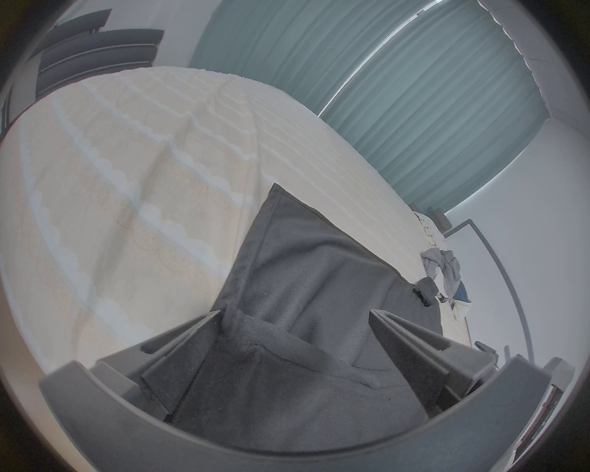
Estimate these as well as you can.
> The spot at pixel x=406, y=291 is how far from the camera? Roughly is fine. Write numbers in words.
Two hundred eighty-seven millimetres
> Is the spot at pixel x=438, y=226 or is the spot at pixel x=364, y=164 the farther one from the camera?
The spot at pixel x=438, y=226
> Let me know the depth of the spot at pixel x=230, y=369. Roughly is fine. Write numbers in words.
Seventy-nine millimetres
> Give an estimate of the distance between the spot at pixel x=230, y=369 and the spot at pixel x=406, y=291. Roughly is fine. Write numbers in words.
Three hundred fifty-two millimetres
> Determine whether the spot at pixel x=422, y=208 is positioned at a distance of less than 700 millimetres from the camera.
No
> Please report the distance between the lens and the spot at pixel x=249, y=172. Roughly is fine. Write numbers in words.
One hundred ninety-seven millimetres
